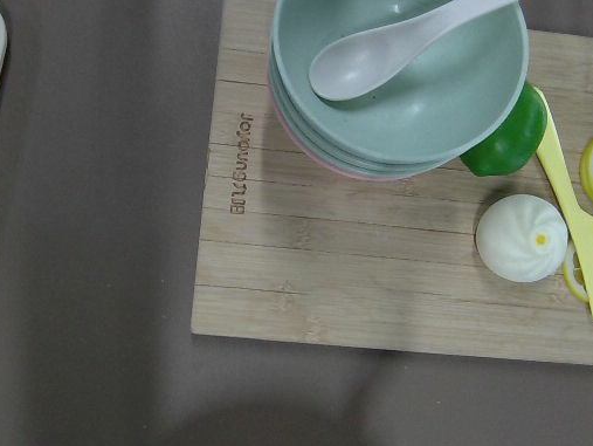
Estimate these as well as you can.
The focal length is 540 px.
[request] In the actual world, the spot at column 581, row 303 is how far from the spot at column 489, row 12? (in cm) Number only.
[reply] 22.8
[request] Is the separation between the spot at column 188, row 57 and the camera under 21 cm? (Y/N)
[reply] N
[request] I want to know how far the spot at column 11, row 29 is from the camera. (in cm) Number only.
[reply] 36.8
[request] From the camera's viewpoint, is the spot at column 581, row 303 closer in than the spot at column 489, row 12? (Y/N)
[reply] N
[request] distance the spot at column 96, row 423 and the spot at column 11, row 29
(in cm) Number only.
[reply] 28.0
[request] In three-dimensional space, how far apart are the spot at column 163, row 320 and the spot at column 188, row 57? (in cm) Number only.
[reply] 18.6
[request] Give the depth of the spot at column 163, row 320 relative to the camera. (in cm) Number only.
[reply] 37.6
